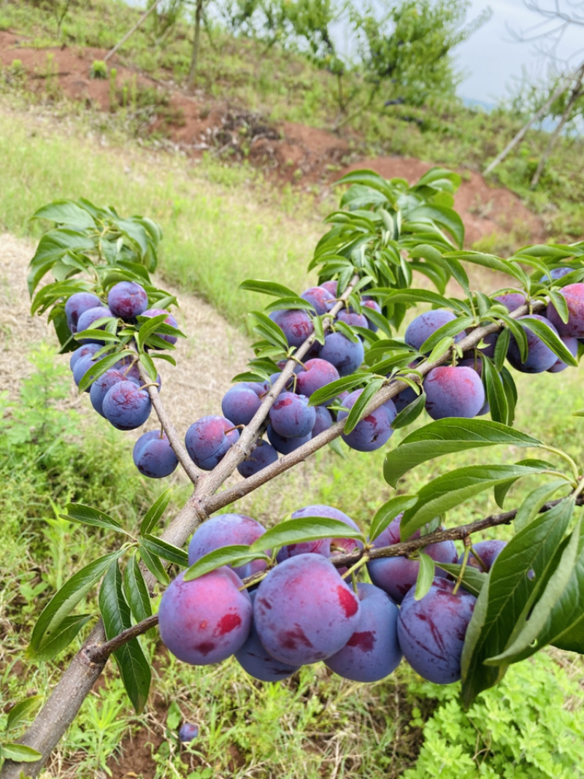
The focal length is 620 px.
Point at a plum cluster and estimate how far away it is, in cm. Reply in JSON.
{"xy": [317, 607], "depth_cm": 26.5}
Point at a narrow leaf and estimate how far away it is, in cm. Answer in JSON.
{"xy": [448, 443], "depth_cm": 30.0}
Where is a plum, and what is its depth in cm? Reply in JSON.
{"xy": [304, 611], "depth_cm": 26.2}
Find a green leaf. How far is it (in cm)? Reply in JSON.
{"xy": [509, 597], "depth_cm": 26.4}
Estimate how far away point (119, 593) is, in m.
0.348
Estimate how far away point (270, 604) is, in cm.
26.9
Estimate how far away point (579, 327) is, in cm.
43.2
